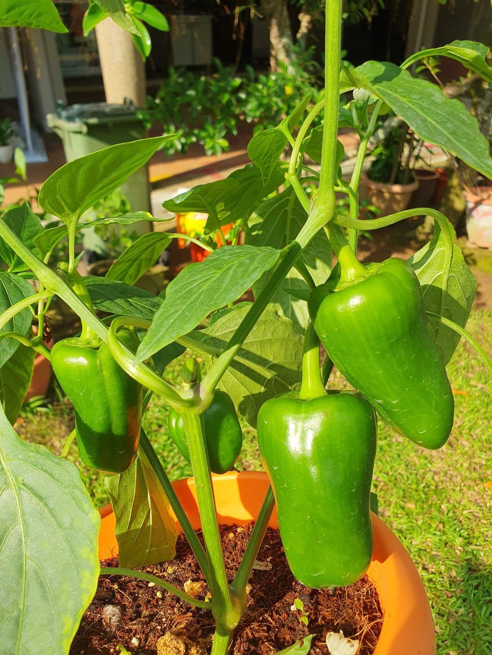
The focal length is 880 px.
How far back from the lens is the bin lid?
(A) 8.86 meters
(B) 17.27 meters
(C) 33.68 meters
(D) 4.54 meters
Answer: (D)
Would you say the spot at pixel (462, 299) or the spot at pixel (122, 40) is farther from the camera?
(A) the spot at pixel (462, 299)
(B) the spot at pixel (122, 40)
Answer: (B)
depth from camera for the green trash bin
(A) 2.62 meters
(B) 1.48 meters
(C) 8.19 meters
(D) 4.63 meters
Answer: (D)
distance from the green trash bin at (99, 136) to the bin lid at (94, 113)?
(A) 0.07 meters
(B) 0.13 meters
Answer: (B)
